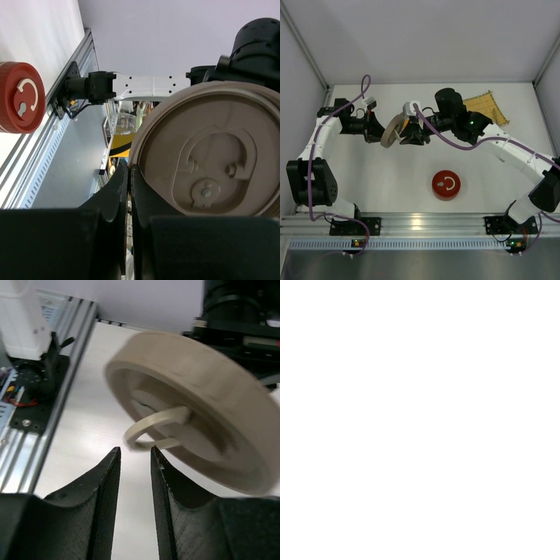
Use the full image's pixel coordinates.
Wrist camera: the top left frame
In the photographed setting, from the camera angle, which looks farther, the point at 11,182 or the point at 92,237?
the point at 11,182

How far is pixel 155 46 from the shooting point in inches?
33.88

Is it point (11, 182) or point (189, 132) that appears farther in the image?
point (11, 182)

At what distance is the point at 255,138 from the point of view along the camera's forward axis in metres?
0.149

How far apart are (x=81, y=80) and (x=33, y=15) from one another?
0.635 feet

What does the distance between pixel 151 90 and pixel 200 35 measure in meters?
0.382

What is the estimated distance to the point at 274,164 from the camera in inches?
6.16

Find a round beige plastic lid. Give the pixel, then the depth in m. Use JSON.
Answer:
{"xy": [217, 157], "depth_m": 0.156}

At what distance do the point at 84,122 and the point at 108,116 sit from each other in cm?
35.3

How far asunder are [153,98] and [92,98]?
0.535 ft

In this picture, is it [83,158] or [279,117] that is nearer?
[279,117]

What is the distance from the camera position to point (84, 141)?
828 mm

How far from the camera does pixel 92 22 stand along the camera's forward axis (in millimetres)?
811

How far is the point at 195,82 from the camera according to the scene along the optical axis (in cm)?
56.4

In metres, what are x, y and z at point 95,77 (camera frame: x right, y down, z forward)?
(-0.117, -0.164, 0.596)

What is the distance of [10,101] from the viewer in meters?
0.329

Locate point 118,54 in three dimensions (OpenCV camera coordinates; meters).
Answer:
(-0.085, -0.340, 0.901)

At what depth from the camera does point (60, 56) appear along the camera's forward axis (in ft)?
1.989
